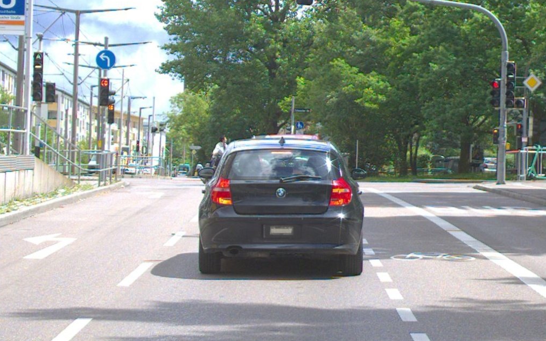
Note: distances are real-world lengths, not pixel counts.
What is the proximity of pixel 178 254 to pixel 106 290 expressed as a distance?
483 centimetres

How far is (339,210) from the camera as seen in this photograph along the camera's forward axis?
18.4 metres

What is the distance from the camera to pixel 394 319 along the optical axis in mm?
14962

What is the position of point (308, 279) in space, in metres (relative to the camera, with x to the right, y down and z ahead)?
(0.36, 1.11, 18.79)

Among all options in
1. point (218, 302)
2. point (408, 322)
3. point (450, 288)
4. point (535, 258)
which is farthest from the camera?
point (535, 258)

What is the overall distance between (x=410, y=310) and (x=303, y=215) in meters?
2.88

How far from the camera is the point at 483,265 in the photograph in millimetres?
20823

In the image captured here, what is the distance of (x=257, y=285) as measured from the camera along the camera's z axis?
18.0m

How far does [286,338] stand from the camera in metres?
13.4

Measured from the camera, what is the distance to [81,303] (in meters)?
16.0

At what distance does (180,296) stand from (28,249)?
6340 millimetres

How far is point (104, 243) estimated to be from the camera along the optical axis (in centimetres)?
2392

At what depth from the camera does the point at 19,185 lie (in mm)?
31981

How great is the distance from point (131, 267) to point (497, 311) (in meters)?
5.62

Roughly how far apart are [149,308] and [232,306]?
0.70 metres

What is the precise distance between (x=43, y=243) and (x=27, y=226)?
4028 mm

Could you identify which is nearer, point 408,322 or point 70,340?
point 70,340

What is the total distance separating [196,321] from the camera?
14681mm

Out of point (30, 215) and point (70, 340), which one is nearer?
point (70, 340)

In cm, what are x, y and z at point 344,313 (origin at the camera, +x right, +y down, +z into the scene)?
(60, 118, 1538)

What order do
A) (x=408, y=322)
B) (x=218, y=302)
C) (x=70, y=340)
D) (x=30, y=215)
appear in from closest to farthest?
(x=70, y=340) → (x=408, y=322) → (x=218, y=302) → (x=30, y=215)

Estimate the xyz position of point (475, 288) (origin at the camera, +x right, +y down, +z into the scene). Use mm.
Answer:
(1960, 1137, 17807)
